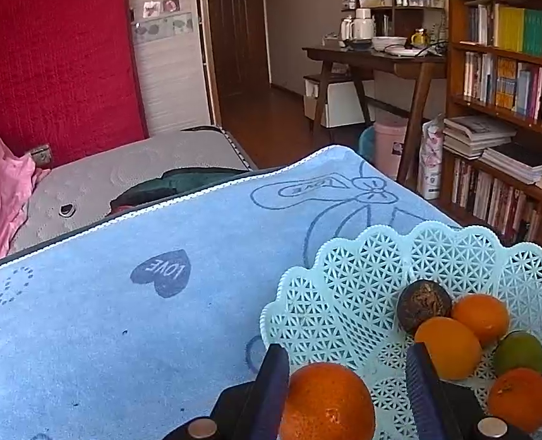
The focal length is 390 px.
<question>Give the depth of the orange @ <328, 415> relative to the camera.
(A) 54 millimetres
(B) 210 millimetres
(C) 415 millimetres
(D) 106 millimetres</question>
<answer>D</answer>
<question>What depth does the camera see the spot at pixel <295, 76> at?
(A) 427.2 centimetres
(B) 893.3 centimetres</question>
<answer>A</answer>
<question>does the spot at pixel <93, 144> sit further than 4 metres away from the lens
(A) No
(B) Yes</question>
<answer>A</answer>
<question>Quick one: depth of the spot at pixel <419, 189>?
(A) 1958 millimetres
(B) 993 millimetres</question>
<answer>A</answer>
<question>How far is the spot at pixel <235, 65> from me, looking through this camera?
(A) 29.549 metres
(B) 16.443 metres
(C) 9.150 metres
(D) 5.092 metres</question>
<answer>D</answer>
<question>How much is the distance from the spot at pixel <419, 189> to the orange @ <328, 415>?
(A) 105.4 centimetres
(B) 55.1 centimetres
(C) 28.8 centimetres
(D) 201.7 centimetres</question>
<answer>D</answer>
